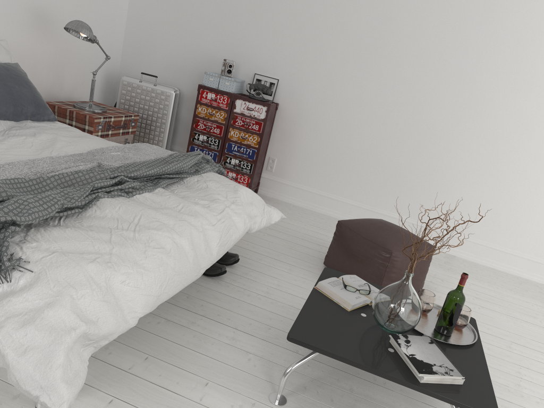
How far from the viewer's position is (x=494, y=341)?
9.66 feet

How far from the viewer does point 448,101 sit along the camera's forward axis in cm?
418

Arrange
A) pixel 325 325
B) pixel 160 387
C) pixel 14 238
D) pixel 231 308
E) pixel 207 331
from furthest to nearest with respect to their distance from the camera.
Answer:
pixel 231 308 → pixel 207 331 → pixel 325 325 → pixel 160 387 → pixel 14 238

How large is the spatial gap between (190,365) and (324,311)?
63 cm

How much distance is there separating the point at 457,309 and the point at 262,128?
2762 millimetres

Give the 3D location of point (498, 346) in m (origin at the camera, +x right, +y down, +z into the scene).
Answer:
(1.39, 0.87, 2.89)

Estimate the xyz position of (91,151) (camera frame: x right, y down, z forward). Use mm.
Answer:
(-1038, -301, 2711)

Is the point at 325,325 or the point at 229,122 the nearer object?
the point at 325,325

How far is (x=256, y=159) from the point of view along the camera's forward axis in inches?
178

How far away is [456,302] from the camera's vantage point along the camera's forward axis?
83.5 inches

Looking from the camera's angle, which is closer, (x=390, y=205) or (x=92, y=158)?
(x=92, y=158)

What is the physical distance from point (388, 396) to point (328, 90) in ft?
9.95

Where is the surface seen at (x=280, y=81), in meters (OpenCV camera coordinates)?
(0.08, -1.19, 4.58)

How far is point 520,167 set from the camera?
4.13 m

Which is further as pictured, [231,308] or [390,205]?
[390,205]

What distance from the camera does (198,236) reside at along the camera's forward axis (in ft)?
7.33

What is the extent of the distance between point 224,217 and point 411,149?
8.12 feet

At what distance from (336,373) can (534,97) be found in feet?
10.2

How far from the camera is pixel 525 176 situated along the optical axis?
163 inches

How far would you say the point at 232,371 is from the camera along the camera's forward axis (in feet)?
6.78

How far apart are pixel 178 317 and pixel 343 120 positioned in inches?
109

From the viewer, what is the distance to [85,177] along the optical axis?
2.21 metres

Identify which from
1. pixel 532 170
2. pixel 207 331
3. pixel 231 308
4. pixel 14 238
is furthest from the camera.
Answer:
pixel 532 170
